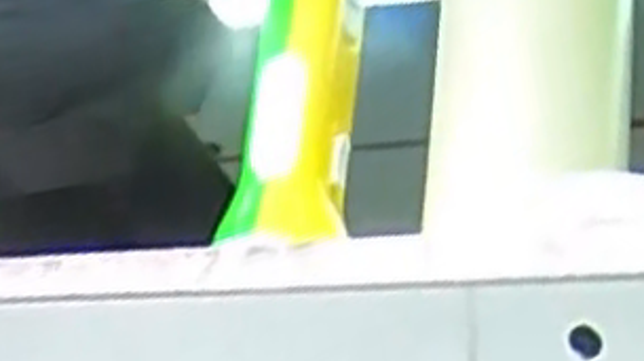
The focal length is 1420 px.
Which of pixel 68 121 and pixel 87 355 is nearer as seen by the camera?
pixel 87 355

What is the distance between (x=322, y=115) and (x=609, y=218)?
156mm

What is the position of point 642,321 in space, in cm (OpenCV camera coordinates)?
(8.8, 3.9, 39.6)

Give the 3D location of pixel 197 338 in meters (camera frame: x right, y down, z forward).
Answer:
(-0.040, 0.051, 0.463)

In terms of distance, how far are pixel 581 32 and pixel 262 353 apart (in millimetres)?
163

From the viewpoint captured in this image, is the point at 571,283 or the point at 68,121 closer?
the point at 571,283

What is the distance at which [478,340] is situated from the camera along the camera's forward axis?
415mm

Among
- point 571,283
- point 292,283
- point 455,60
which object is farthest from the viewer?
point 455,60

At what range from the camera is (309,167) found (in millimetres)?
518

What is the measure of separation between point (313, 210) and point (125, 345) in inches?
3.48

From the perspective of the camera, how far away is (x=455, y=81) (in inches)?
20.23

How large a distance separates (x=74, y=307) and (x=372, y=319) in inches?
4.66

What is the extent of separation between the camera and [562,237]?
41.4 centimetres

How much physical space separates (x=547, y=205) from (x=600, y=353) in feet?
0.150

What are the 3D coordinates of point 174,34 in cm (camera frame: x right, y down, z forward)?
(-6.3, -6.2, 60.1)

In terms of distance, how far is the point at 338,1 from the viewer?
56.6cm

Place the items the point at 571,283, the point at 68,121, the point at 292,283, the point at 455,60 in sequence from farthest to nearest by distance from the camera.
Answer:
the point at 68,121 → the point at 455,60 → the point at 292,283 → the point at 571,283

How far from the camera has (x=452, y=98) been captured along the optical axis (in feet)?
1.678

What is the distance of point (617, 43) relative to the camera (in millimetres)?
520

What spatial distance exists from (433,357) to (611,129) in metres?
0.129

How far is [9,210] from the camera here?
52.6 centimetres

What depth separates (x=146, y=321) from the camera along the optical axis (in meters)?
0.480

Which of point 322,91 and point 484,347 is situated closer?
point 484,347
